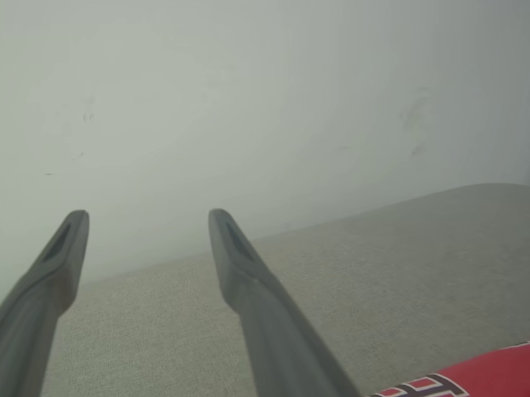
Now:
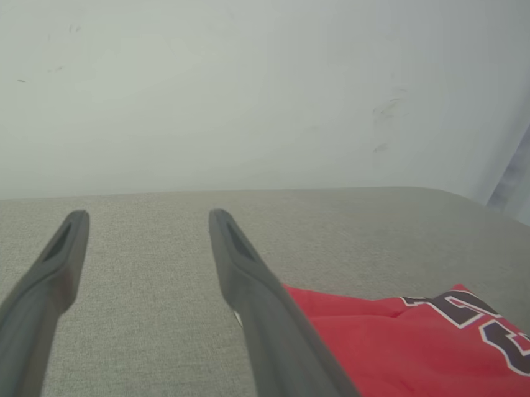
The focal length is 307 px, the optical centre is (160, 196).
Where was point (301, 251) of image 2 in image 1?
[369, 300]
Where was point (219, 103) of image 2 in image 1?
[238, 149]
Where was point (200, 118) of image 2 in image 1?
[223, 167]
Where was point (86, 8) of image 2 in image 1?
[94, 97]
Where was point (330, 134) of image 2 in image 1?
[359, 151]
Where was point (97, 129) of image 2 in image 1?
[126, 202]
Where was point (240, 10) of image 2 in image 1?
[238, 61]
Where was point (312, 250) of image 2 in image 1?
[380, 296]
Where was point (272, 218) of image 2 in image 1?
[326, 264]
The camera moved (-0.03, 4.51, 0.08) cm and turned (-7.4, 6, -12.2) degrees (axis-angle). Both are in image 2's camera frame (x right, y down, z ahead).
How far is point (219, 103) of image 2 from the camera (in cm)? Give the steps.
Same point in image 1: (238, 149)
Lens distortion: small
Without the rotation = (238, 149) rotated by (7.4, -6, 12.2) degrees = (219, 124)
Shift in y = 124 − 103 = 21 px
Pixels from centre = 124 − 196 = -72 px
Depth = (focal length × move down − pixels from centre × move ahead) / shift = (307 × 4.51 − (-72) × 0.08) / 21 = (1384.57 − (-5.76)) / 21 = 1390.33 / 21 = 66.2 cm
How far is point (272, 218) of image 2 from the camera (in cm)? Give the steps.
Same point in image 1: (326, 264)
Lens distortion: small
Without the rotation = (326, 264) rotated by (7.4, -6, 12.2) degrees = (271, 249)
Shift in y = 249 − 218 = 31 px
Pixels from centre = 249 − 196 = 53 px
Depth = (focal length × move down − pixels from centre × move ahead) / shift = (307 × 4.51 − 53 × 0.08) / 31 = (1384.57 − 4.24) / 31 = 1380.33 / 31 = 44.5 cm
